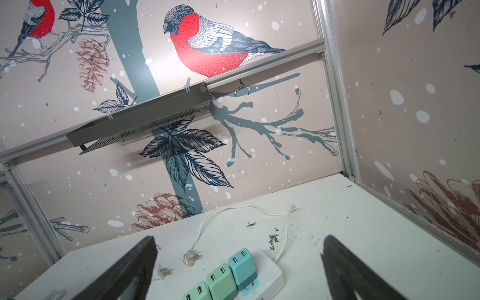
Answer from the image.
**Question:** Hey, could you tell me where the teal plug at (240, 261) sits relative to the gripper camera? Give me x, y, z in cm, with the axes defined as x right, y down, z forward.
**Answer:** [0.3, 18.5, 29.0]

